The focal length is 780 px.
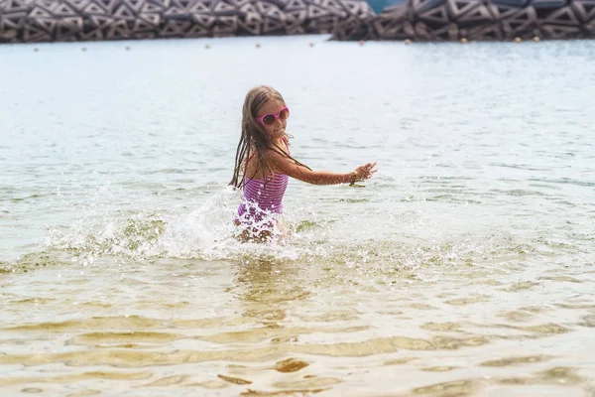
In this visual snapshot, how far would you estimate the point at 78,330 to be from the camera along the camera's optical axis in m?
4.56

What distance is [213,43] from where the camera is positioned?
188 ft

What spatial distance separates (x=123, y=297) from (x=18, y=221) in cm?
279

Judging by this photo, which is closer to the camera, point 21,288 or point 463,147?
point 21,288

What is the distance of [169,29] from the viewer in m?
63.2

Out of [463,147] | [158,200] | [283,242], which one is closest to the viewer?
[283,242]

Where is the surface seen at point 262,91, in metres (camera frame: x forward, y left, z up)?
(5.83, 0.26, 0.80)

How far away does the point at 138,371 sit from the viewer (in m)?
3.95

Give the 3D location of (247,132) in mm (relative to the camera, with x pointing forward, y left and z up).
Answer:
(5945, 383, 504)

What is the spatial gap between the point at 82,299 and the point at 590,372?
3.17 meters

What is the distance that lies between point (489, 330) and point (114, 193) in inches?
222

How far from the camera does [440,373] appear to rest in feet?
12.7

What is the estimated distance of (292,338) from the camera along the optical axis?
4367 millimetres

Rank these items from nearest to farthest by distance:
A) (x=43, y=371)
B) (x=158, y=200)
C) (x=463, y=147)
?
(x=43, y=371)
(x=158, y=200)
(x=463, y=147)

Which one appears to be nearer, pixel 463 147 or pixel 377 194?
pixel 377 194

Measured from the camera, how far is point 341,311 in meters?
4.80

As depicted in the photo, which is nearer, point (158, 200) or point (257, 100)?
point (257, 100)

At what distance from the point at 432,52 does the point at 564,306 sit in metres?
35.0

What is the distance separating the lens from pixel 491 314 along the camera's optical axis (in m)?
4.66

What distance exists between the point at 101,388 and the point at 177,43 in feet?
188

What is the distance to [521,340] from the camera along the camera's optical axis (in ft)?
13.9

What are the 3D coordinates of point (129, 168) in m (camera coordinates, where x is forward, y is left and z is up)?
(10.66, 2.30, 0.41)

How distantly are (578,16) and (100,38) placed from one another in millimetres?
36506
